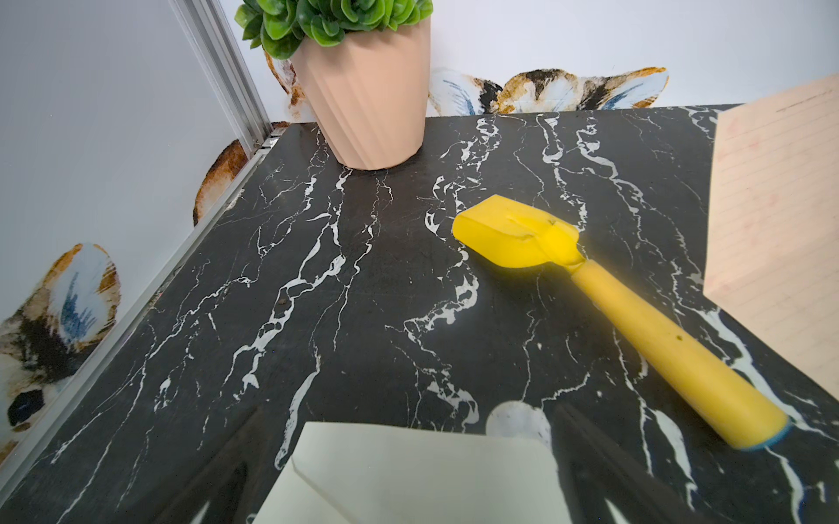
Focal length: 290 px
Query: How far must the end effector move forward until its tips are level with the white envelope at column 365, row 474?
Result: 2 centimeters
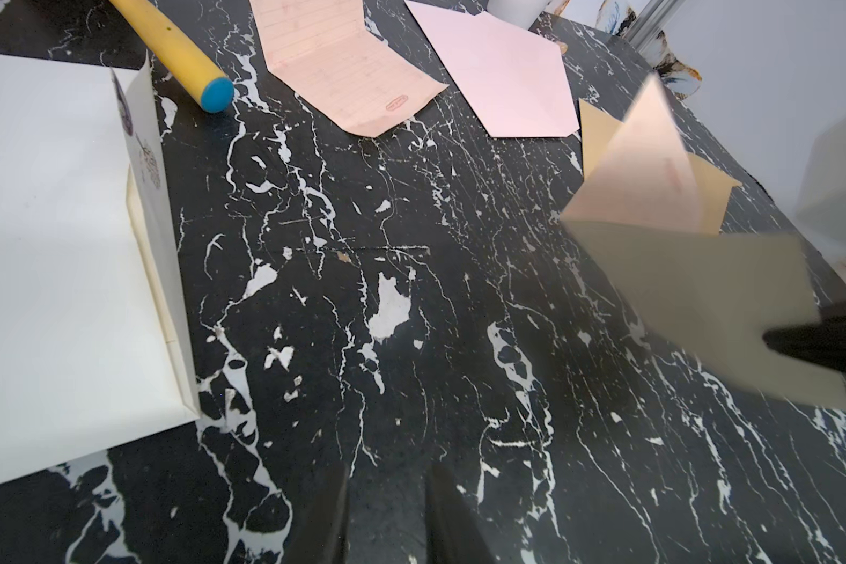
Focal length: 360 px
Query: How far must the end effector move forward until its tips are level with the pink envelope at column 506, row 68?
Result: 42 centimeters
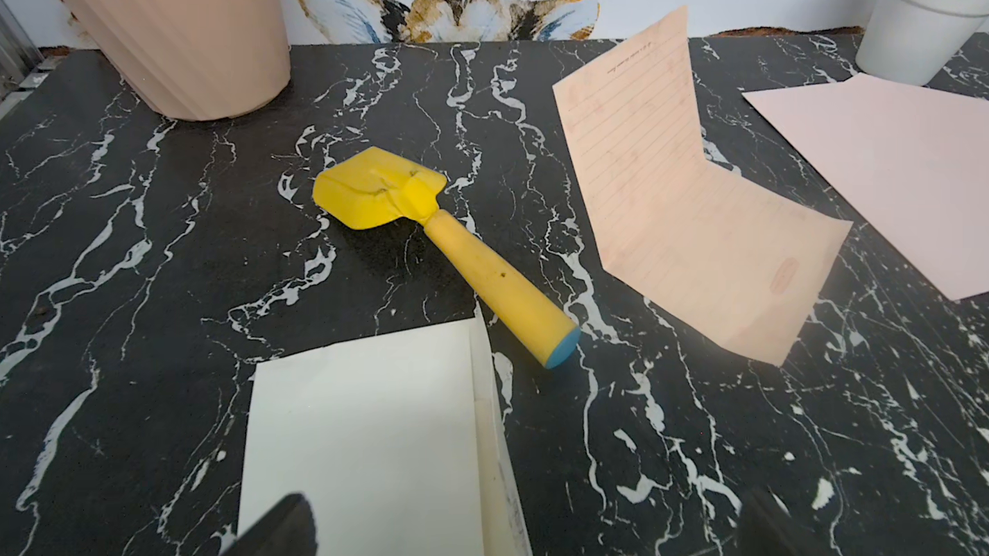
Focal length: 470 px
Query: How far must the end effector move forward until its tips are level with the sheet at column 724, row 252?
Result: 20 centimeters
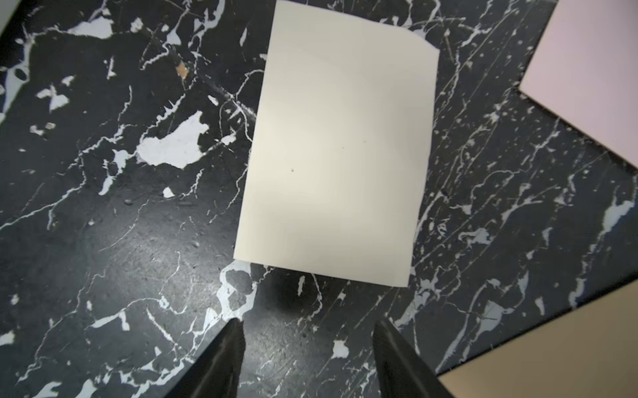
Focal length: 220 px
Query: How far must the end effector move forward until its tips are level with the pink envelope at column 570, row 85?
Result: 11 centimeters
